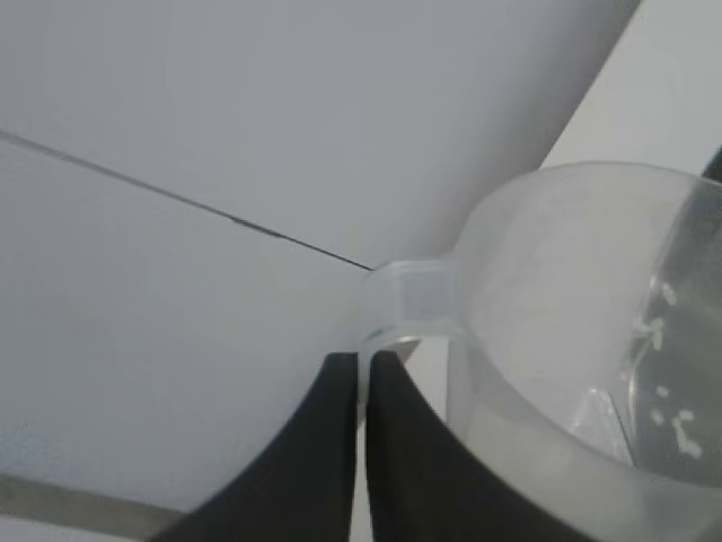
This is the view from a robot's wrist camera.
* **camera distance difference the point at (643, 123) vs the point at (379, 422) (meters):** 0.28
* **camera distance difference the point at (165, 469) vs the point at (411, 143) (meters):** 0.12
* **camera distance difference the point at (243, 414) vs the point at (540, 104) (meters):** 0.09
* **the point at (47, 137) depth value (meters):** 0.40
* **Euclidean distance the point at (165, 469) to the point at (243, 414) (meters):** 0.10
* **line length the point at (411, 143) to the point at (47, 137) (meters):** 0.26
